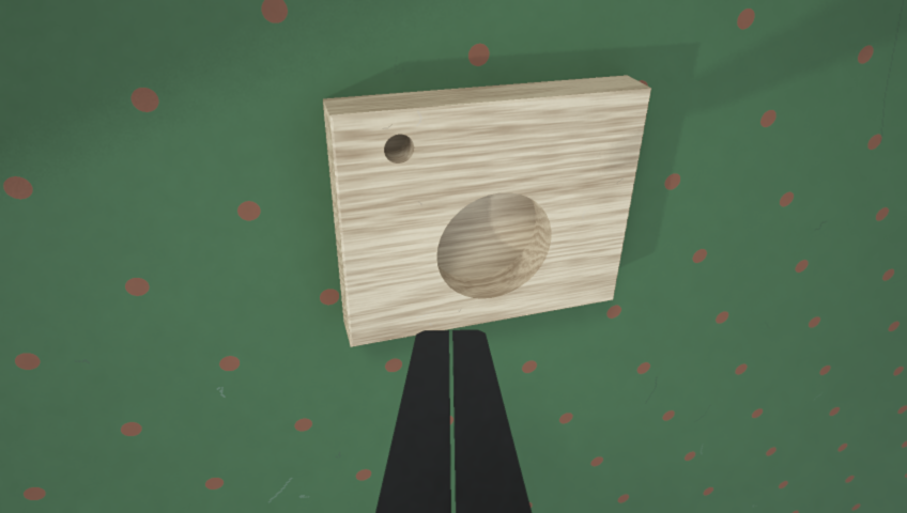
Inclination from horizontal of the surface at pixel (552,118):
0°
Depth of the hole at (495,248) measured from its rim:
0.010 metres
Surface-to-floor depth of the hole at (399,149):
0.007 metres
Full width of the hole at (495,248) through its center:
0.030 metres
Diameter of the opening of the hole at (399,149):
0.007 metres
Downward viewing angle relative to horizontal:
54°
